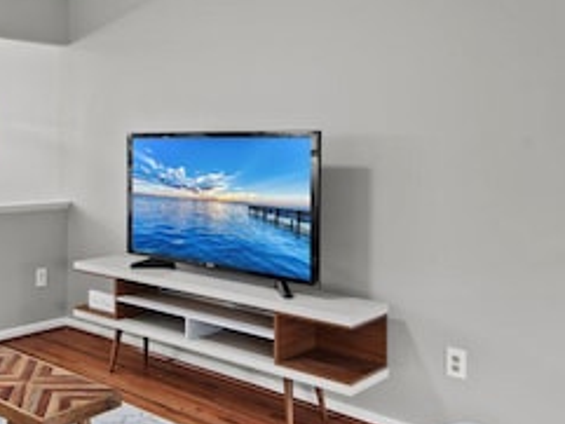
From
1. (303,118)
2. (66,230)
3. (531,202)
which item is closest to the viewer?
(531,202)

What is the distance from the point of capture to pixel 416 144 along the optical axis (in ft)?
10.6

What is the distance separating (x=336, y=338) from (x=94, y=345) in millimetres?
1664

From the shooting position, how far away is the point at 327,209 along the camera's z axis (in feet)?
11.4

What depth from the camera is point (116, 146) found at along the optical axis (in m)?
4.29

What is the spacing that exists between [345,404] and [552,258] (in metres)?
1.16

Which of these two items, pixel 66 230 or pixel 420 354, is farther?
pixel 66 230

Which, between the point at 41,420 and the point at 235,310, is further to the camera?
the point at 235,310

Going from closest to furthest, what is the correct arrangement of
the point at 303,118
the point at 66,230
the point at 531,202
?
the point at 531,202 → the point at 303,118 → the point at 66,230

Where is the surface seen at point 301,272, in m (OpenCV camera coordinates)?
(0.06, 0.27, 3.25)

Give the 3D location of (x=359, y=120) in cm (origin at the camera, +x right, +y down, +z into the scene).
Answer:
(33, -44, 335)

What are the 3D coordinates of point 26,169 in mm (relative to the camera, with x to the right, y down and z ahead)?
(-1947, -314, 4977)

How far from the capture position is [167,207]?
3.69 metres

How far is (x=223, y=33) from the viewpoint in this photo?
374 centimetres

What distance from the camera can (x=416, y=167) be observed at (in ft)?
10.6

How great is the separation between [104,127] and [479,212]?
2362mm

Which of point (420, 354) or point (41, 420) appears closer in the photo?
point (41, 420)

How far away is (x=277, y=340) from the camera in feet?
10.3

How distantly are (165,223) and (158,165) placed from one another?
0.32m

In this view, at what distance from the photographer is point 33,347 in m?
4.14

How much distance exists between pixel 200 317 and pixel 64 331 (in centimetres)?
156

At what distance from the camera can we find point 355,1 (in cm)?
332

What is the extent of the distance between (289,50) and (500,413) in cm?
185
